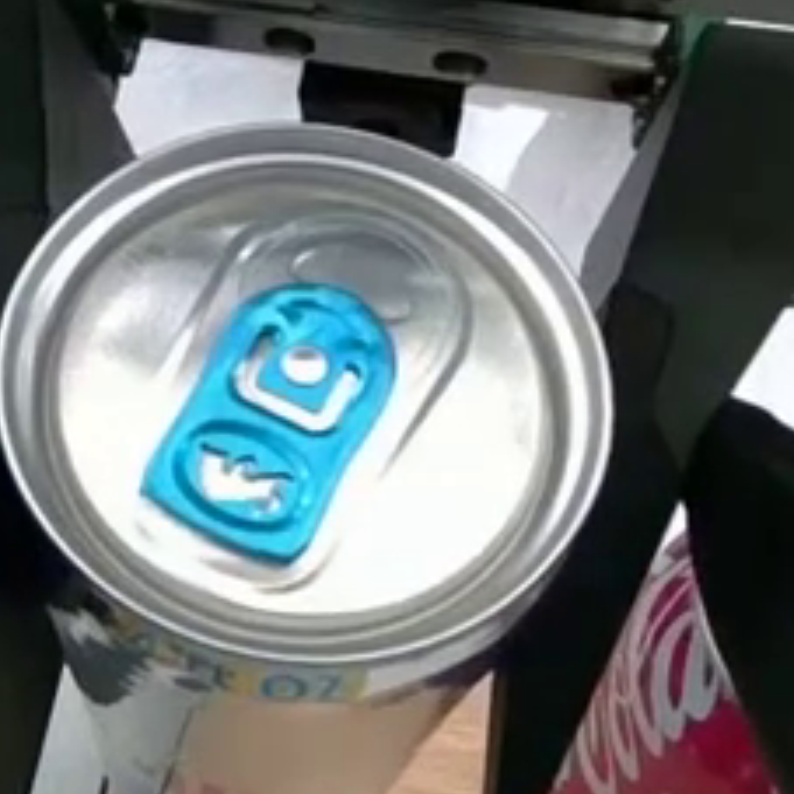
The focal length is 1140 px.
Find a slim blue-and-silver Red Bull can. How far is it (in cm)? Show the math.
Location: (302, 372)
Edges: (69, 555), (607, 400)
Span in the image = √((607 − 69)² + (555 − 400)²) = 560 px
True span ≈ 4.5 cm
Depth = focal length × true span ÷ span in the image = 1140 × 4.5 ÷ 560 = 9.2 cm
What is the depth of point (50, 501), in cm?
8.5
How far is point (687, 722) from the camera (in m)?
0.203
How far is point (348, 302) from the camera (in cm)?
9.4
